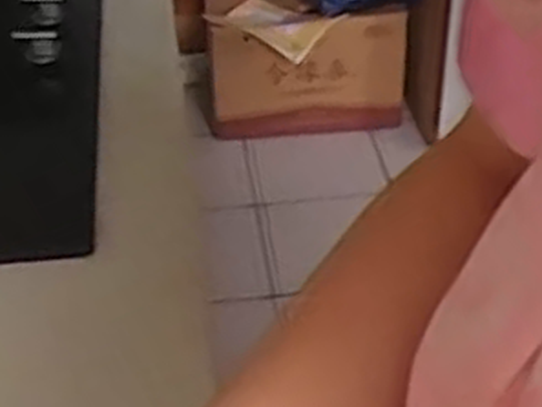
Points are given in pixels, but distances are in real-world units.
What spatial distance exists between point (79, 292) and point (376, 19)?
1597mm

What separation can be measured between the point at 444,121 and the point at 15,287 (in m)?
1.601

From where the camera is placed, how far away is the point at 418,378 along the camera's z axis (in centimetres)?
28.2

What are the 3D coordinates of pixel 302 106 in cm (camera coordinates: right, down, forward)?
(6.9, -22.0, 236.4)

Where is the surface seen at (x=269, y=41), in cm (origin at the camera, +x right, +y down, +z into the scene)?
(-0.5, -35.5, 227.0)

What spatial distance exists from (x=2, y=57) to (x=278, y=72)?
3.851 ft

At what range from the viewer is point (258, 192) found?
2.363 m

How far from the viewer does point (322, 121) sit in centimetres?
240.3

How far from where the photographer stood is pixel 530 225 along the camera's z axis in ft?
0.783

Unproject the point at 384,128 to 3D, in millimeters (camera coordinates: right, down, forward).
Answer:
(263, -174, 2430)

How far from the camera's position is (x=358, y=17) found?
2266 mm

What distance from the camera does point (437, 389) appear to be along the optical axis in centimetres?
26.9

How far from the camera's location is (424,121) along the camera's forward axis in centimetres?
233.5

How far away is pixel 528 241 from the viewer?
23.7cm

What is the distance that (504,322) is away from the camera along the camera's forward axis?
0.239 meters
